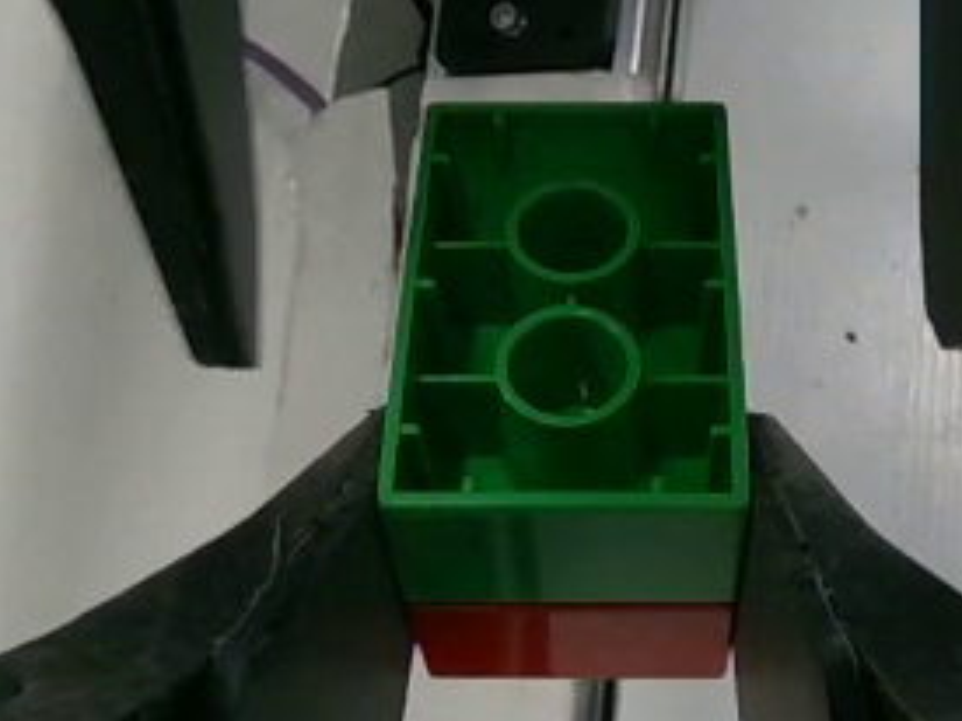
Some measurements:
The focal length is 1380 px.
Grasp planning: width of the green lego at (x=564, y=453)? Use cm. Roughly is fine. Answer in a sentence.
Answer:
The width of the green lego at (x=564, y=453) is 3 centimeters.
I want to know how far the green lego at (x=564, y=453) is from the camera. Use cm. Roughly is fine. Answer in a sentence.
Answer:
The photo places the green lego at (x=564, y=453) at a depth of 12 centimeters.
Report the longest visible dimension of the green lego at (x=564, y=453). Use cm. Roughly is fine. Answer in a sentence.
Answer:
The estimated length of the green lego at (x=564, y=453) is 5 centimeters.
